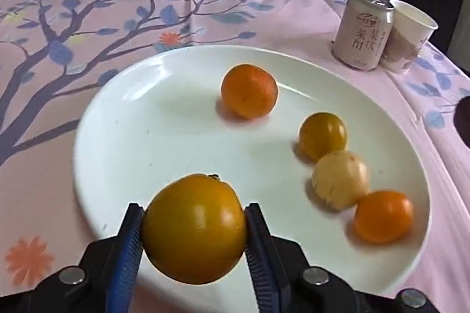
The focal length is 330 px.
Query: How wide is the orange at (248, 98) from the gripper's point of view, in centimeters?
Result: 4.6 centimeters
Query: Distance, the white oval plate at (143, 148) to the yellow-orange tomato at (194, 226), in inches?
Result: 5.8 inches
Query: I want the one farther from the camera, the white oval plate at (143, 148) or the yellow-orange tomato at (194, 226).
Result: The white oval plate
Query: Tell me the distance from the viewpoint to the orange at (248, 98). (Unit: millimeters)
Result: 255 millimeters
